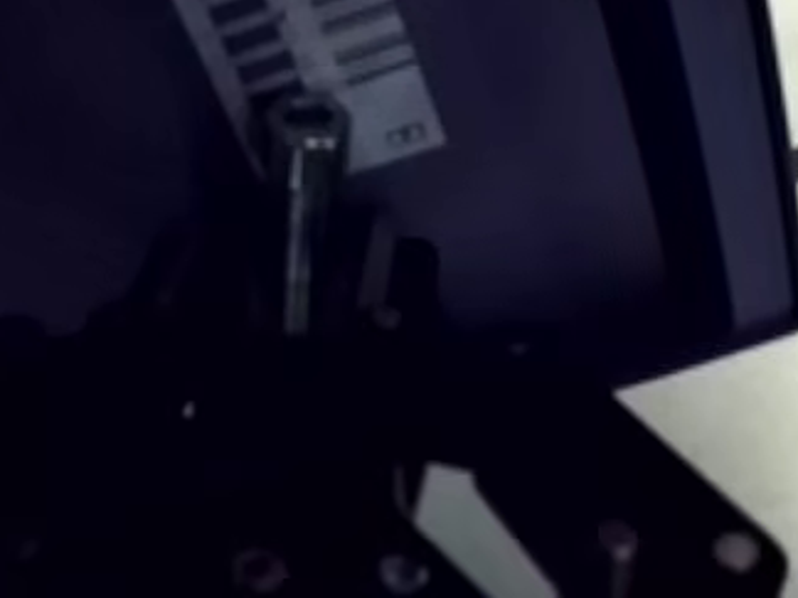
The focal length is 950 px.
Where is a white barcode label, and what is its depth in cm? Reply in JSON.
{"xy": [286, 8], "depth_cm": 15.9}
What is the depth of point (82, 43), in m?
0.158
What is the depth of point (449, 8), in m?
0.161
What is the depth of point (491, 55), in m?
0.166
